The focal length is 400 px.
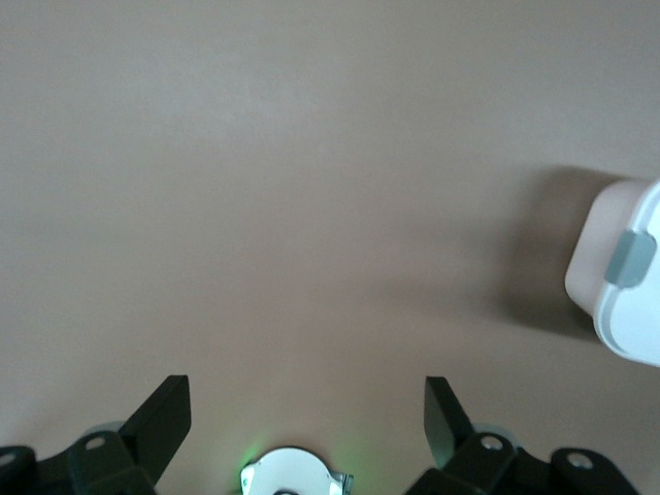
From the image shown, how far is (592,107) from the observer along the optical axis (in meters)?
0.541

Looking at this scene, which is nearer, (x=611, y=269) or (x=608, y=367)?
(x=611, y=269)

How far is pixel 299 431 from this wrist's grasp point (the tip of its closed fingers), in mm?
582

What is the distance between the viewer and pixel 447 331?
628 mm

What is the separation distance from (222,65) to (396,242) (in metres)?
0.356

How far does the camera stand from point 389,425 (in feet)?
2.206

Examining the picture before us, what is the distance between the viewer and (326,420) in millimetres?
679

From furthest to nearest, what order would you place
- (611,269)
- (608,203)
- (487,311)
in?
1. (487,311)
2. (608,203)
3. (611,269)

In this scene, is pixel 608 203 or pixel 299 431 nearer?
pixel 608 203

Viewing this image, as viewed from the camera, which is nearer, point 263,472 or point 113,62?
point 113,62

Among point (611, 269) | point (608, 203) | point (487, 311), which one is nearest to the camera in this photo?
point (611, 269)

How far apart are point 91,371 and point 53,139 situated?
38.8 centimetres

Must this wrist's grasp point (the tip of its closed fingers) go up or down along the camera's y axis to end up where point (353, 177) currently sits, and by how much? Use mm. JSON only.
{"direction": "up", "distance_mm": 170}

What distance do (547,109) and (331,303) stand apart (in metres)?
0.415

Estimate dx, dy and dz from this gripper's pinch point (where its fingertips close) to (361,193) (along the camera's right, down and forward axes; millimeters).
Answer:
(52, -148, 424)

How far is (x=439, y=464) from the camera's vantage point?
122mm

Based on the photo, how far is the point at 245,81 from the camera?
22.16 inches

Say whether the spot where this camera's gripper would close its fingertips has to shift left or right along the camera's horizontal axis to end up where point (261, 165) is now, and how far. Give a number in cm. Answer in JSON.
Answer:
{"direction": "left", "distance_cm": 9.5}

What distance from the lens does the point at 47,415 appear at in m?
0.715

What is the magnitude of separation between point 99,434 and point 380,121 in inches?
20.81

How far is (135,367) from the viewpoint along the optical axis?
0.680 m

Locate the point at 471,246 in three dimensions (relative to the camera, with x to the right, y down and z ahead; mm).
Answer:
(207, -7, 595)

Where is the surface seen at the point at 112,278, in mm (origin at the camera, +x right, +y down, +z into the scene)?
(-358, 44, 645)

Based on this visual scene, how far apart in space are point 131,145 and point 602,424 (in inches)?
34.02

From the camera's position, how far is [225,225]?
0.612m

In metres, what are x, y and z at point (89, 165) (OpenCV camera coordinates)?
(-0.372, -0.132, 0.605)

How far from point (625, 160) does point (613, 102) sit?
81mm
